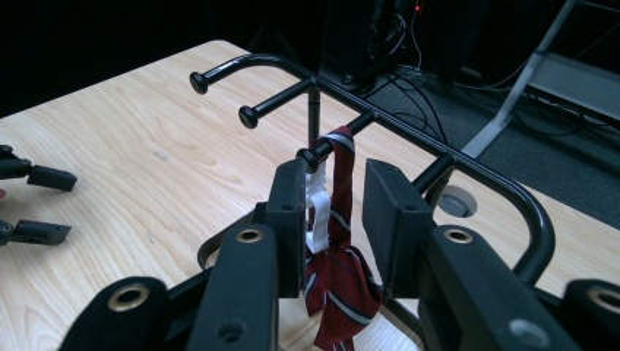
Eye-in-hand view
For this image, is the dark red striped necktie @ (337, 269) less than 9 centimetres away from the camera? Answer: no
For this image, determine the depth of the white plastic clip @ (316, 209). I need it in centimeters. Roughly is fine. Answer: about 18 centimetres
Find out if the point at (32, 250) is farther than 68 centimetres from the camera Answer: no
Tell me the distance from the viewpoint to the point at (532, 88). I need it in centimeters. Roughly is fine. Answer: about 170 centimetres
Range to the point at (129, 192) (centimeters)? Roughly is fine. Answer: about 37 centimetres
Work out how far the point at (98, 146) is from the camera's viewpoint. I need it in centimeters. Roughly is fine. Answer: about 42 centimetres
